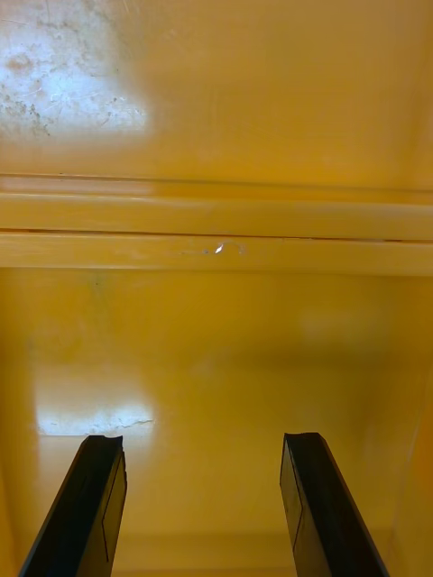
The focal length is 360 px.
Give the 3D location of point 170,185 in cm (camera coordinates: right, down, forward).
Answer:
(-2.1, -5.4, 20.2)

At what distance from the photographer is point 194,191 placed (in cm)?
20.2

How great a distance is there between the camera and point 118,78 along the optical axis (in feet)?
0.610

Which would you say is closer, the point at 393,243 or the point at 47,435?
the point at 393,243

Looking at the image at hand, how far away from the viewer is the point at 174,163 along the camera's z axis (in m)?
0.199

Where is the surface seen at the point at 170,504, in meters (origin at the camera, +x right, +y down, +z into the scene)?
(-0.028, 0.171, 0.267)

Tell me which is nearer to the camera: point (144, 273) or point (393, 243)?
point (393, 243)

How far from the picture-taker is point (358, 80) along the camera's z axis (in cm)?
19.0

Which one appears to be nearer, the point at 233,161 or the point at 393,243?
the point at 393,243

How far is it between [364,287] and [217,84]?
14.7 centimetres

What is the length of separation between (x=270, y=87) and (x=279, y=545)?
332 millimetres

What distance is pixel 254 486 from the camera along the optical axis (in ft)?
0.867

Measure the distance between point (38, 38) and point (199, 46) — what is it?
0.083 metres

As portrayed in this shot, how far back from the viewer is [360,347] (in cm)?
23.4

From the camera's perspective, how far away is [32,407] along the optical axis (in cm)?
24.0

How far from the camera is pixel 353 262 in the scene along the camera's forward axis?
152 millimetres

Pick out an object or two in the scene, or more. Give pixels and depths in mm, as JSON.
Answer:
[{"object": "yellow bin", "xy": [216, 361], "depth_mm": 234}]

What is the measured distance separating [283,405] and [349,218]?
0.491ft
